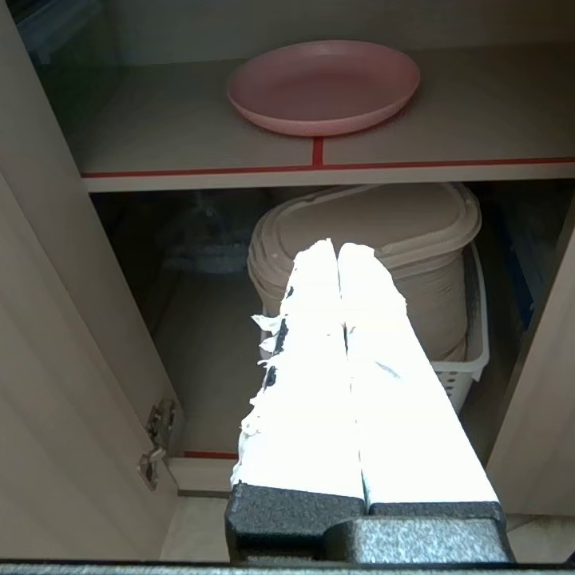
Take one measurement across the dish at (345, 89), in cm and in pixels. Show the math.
Physical size ≈ 19.5 cm
Edge pixels: (227, 89), (418, 89)
Size in pixels = 418 - 227 = 191 px
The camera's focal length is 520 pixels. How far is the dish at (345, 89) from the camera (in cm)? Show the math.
Distance = focal length · physical size / size in pixels = 520 · 19.5 / 191 = 53.1 cm
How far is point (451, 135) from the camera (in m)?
0.485
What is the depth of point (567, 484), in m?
0.604
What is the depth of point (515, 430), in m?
0.525
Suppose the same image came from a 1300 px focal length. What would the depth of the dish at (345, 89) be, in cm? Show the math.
Distance = focal length · physical size / size in pixels = 1300 · 19.5 / 191 = 132.7 cm
